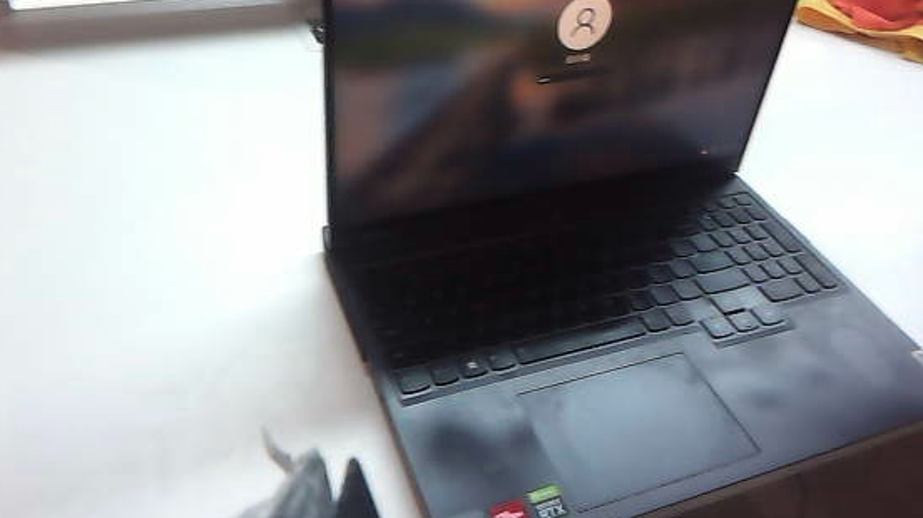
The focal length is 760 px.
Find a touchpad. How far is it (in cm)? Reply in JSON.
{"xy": [632, 430], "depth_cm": 44.3}
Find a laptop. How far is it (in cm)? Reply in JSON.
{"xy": [602, 338], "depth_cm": 49.6}
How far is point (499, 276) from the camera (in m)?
0.533
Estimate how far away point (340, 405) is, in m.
0.462
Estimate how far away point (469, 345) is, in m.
0.484
